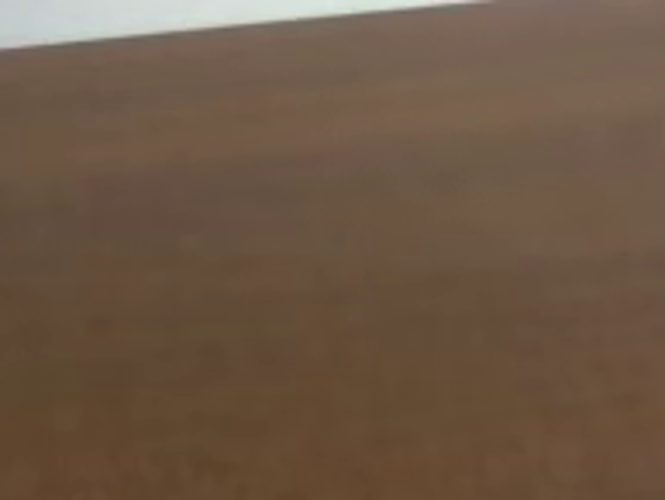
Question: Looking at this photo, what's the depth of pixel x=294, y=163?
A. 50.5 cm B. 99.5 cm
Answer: A

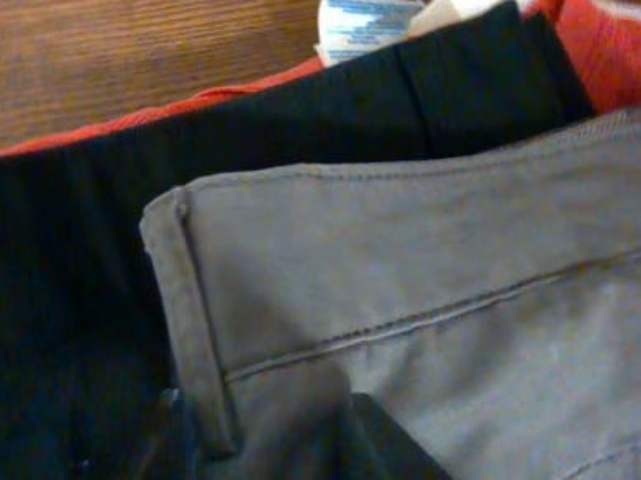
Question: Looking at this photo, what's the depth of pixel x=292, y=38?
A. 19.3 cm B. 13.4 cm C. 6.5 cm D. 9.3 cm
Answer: A

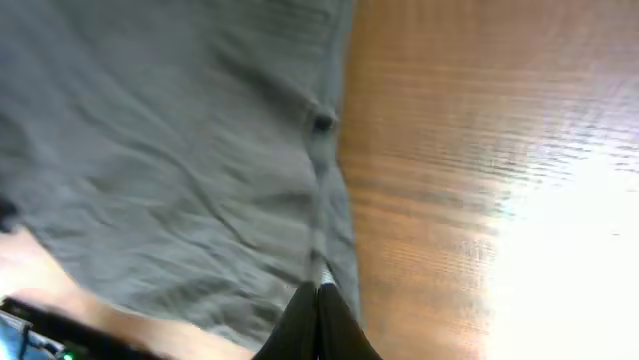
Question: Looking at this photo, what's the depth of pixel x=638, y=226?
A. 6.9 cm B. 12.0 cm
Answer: B

